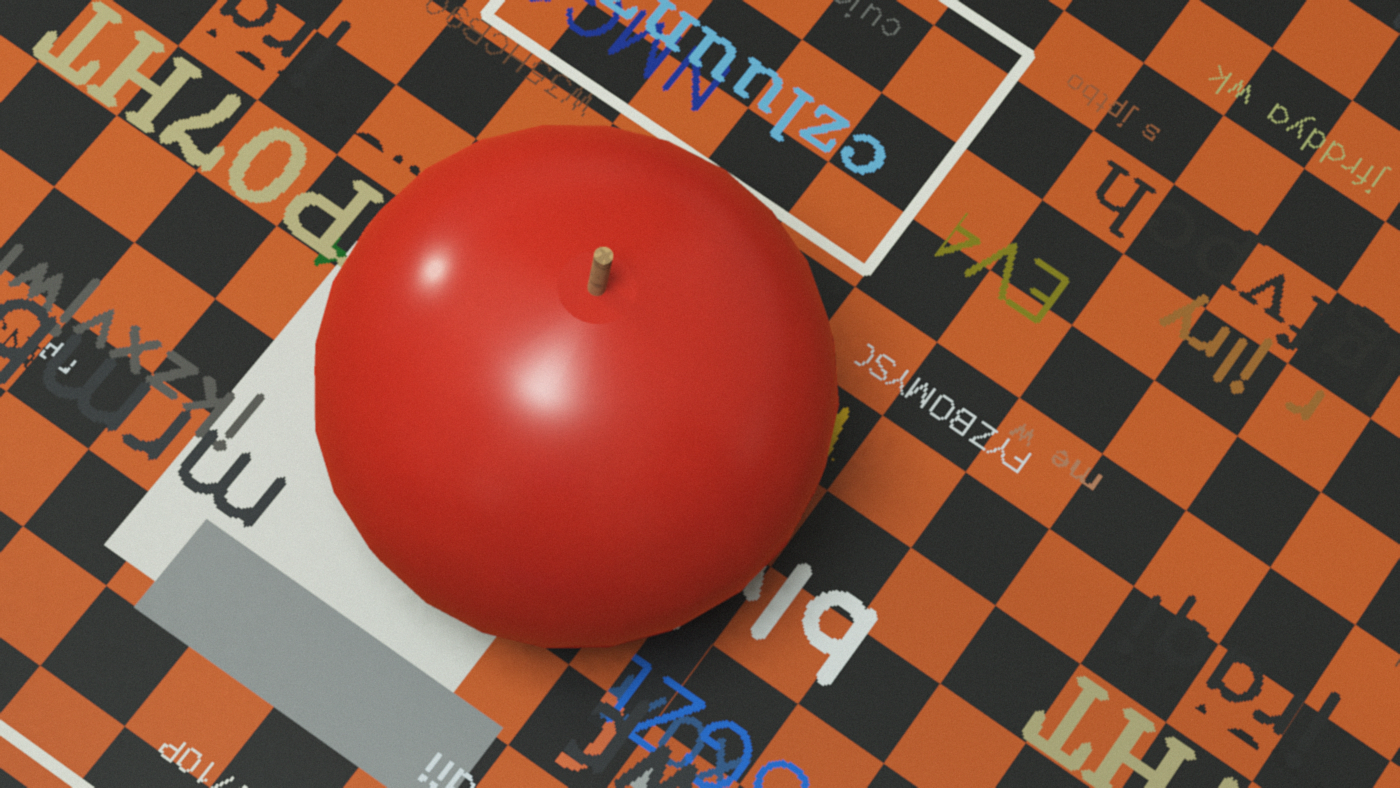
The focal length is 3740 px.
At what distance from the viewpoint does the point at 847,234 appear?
57.7cm

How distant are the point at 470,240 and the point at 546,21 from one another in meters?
0.095

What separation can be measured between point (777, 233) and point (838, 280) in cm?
6.0

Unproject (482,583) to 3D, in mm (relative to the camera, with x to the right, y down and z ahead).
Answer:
(-29, 25, 503)

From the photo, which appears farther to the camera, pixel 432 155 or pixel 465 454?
pixel 432 155

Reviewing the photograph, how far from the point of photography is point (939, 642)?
553 millimetres

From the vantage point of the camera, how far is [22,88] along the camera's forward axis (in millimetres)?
570

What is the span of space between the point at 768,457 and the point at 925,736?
0.216ft

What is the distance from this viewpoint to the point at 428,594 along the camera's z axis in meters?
0.514

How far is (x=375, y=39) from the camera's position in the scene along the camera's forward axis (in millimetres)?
580

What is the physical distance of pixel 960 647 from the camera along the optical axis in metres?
0.553

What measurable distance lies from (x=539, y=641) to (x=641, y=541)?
28 mm

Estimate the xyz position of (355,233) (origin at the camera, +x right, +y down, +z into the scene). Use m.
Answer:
(-0.052, -0.024, 0.567)

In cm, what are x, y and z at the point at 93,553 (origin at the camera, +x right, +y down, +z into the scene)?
(-8.8, 2.3, 54.3)

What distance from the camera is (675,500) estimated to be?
1.625 feet

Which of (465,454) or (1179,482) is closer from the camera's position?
(465,454)

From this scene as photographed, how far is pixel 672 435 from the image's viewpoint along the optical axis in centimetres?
49.3

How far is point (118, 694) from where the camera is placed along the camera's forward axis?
535 millimetres

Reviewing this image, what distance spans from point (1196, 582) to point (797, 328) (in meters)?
0.089

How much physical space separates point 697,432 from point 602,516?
0.017 metres
